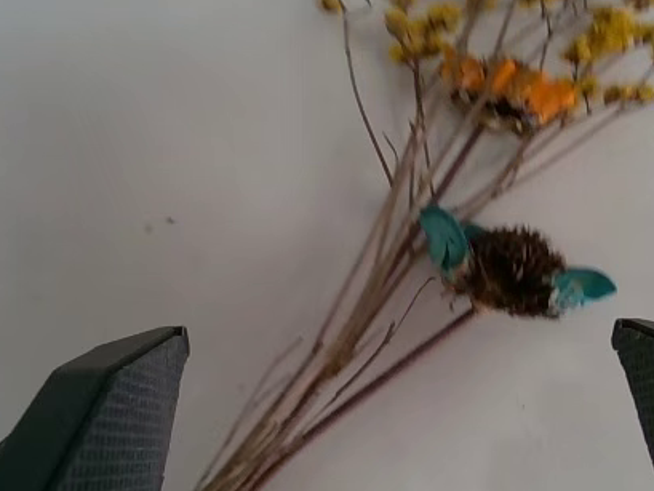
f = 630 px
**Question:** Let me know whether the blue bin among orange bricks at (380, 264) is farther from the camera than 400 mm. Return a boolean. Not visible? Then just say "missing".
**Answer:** missing

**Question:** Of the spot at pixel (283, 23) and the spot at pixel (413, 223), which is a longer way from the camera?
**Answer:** the spot at pixel (283, 23)

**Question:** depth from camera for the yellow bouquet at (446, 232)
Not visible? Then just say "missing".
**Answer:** 163 mm

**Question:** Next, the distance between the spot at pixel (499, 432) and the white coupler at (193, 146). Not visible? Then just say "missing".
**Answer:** missing

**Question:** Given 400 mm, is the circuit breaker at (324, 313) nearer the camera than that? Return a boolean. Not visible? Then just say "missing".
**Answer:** missing

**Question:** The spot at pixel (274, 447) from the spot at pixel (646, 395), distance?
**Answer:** 83 mm

